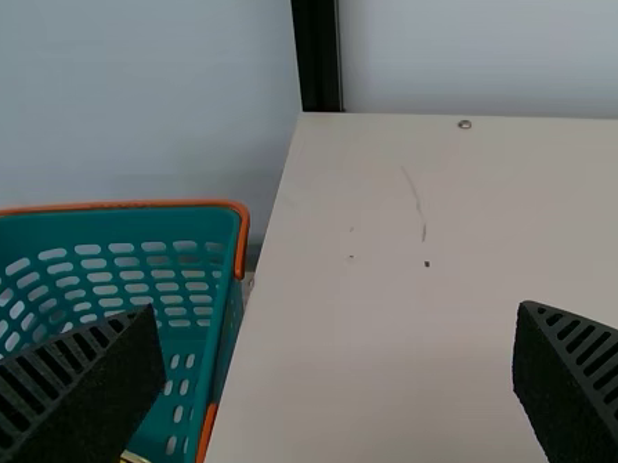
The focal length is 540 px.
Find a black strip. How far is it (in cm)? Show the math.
Location: (321, 36)
Opposite edges: (296, 51), (338, 49)
Span in pixels = √((338 − 296)² + (51 − 49)²) = 42 px
True span ≈ 4.0 cm
Depth = focal length × true span / span in pixels = 540 × 4.0 / 42 = 51.4 cm
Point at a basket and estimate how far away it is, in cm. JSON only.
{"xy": [20, 275], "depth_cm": 54.1}
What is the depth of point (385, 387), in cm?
33.7
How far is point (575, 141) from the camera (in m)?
0.519
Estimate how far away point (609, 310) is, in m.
0.379
